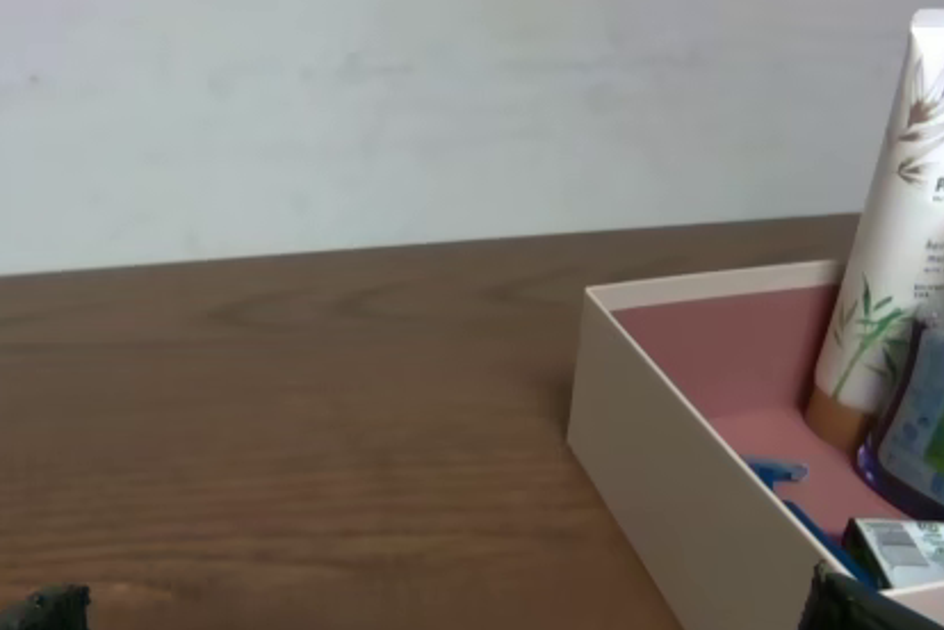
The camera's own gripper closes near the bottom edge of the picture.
1. From this vantage point, how far off is the tube at pixel 940,160?
314 mm
2. what correction lines the end effector up with the tube at pixel 940,160? horizontal and vertical
218 mm right, then 9 mm up
